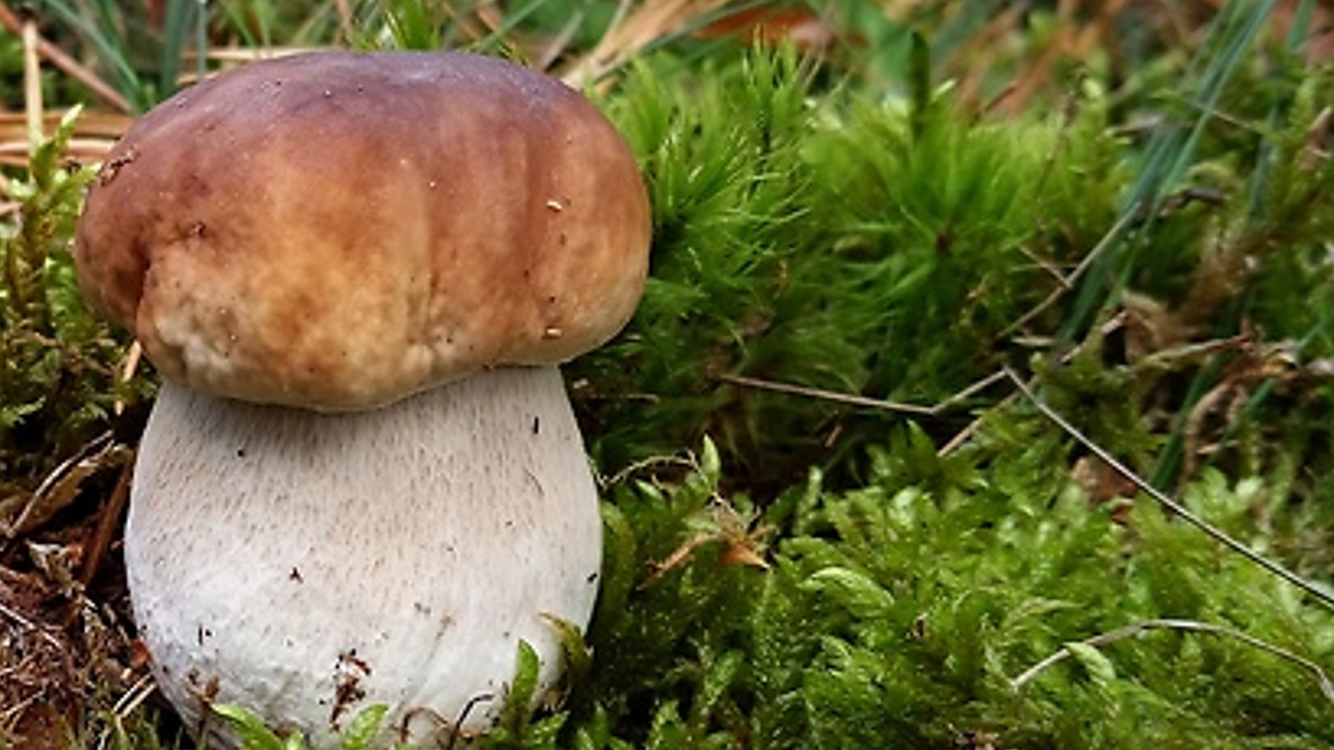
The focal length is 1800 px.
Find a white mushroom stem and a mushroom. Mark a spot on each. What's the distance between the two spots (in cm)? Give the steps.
White mushroom stem: at (363, 555), depth ≈ 21.9 cm
Mushroom: at (363, 379), depth ≈ 20.0 cm
Offset in the image plane ≈ 2.2 cm
Depth offset = 21.9 − 20.0 = 1.9 cm
Distance = √(offset in the image plane² + depth offset²) = √(2.2² + 1.9²) = 2.9 cm
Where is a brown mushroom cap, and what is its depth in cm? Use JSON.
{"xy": [363, 229], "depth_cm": 19.8}
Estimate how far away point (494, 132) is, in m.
0.20
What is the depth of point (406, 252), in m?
0.20
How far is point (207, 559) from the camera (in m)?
0.22
